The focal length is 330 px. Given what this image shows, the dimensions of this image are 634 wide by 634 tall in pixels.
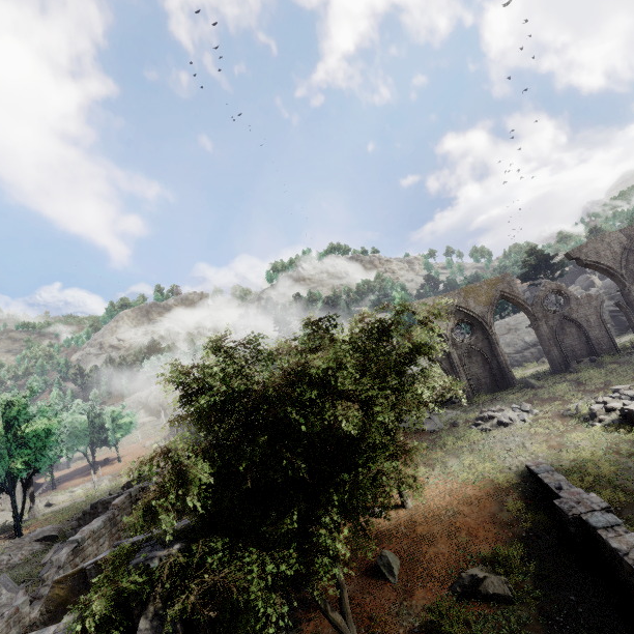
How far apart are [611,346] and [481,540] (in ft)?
81.6

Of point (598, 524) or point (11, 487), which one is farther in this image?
point (11, 487)

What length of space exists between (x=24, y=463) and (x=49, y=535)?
6526 millimetres

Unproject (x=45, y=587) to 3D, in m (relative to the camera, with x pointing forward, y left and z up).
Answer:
(14.75, 12.29, -12.27)

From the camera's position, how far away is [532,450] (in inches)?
685

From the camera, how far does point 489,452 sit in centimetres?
1876

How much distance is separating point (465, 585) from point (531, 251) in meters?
52.2

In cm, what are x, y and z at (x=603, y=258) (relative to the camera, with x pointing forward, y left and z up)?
(2922, -2514, 507)

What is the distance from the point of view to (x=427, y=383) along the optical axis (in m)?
17.5

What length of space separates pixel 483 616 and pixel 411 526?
4.93 metres

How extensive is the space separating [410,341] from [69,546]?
777 inches

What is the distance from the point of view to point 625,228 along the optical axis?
96.1ft

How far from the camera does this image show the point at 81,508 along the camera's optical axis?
2746 cm

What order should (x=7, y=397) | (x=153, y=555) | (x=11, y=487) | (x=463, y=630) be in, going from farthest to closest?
(x=7, y=397)
(x=11, y=487)
(x=463, y=630)
(x=153, y=555)

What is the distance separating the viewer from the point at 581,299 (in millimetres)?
28916

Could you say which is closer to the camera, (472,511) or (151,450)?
(472,511)

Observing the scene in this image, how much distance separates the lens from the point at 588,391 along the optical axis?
2239cm

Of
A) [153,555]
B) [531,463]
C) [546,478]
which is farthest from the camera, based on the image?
[531,463]

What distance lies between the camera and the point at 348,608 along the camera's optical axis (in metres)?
9.67

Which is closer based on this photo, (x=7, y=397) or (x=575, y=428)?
(x=575, y=428)

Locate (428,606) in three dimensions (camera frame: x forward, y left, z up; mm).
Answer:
(10485, -3572, -9324)

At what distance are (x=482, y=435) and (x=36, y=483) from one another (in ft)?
243

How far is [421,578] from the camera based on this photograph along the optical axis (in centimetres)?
1165
